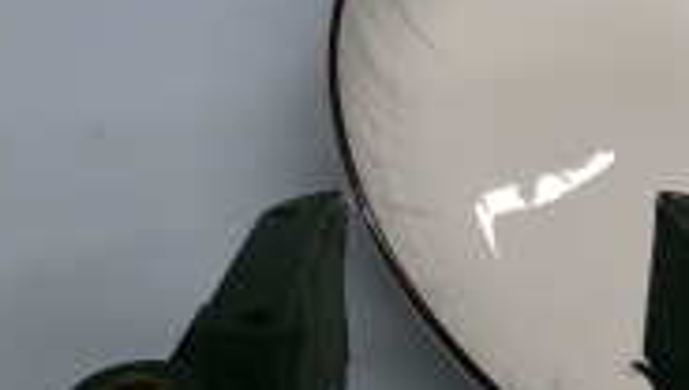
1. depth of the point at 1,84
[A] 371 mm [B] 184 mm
[B] 184 mm
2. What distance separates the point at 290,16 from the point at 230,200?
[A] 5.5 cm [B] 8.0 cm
[A] 5.5 cm
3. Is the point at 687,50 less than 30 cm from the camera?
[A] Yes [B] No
[A] Yes
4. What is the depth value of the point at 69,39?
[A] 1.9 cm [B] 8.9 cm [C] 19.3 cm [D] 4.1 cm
[C] 19.3 cm
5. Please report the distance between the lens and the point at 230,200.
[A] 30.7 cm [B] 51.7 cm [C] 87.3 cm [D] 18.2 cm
[D] 18.2 cm
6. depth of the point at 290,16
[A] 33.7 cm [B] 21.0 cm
[B] 21.0 cm
